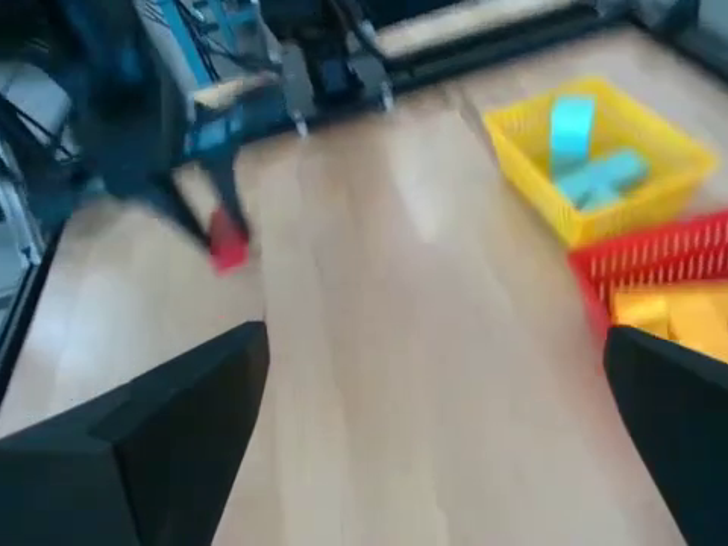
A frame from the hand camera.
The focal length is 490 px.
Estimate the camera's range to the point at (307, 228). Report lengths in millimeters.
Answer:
471 mm.
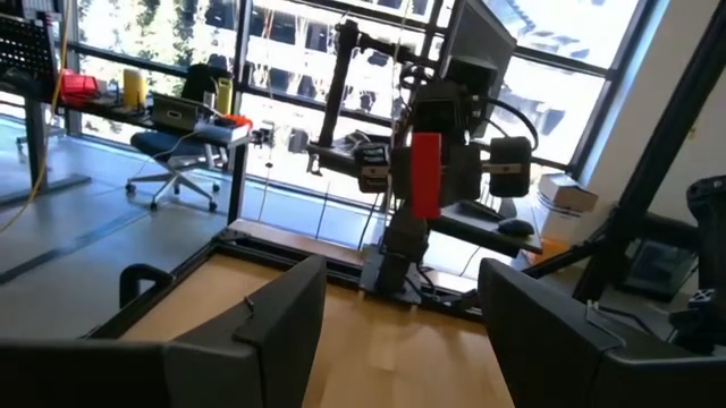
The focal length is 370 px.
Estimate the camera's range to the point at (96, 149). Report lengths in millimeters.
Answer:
3638 mm.
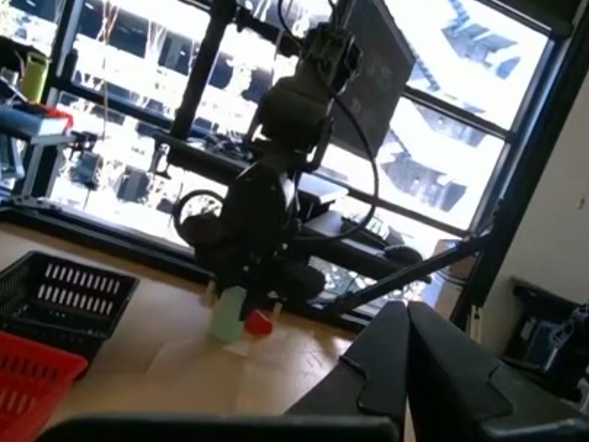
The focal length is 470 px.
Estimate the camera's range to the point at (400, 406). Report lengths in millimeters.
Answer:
59 mm.
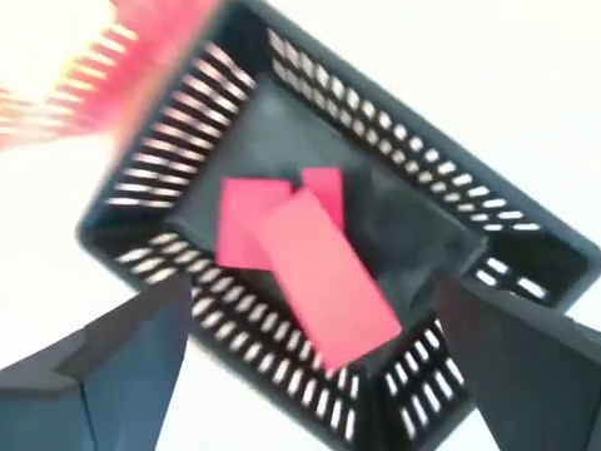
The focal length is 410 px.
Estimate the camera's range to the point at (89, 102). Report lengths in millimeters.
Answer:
170 mm.
